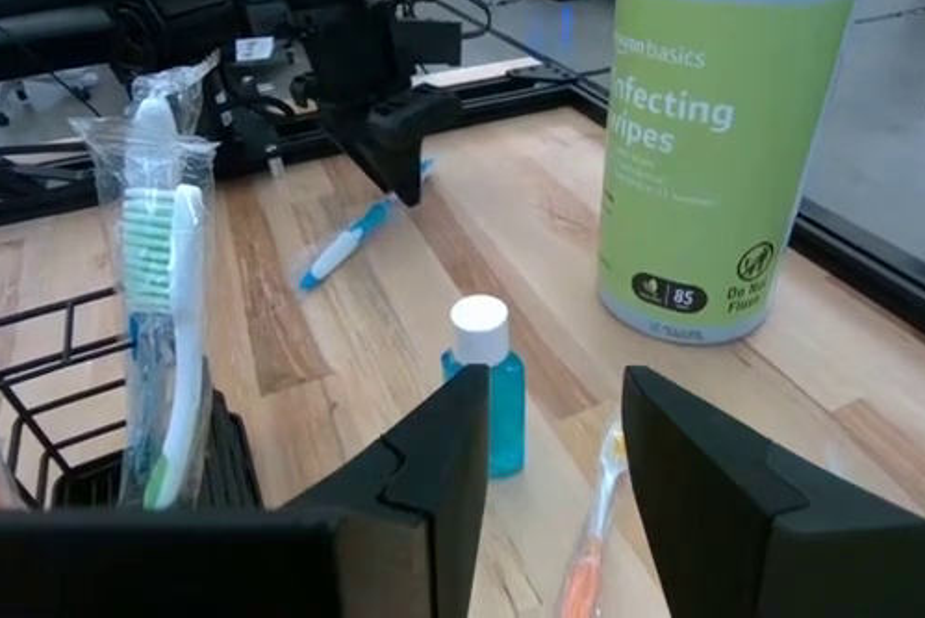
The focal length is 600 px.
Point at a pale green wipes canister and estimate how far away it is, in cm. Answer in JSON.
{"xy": [731, 23], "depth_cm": 24.3}
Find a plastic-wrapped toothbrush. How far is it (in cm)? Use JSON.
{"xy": [582, 581], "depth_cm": 23.7}
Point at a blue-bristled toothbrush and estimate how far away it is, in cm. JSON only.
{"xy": [343, 245], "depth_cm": 42.7}
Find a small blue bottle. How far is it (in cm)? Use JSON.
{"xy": [481, 310], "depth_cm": 23.6}
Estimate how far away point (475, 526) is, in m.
0.09
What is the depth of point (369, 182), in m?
0.53
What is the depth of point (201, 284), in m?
0.14
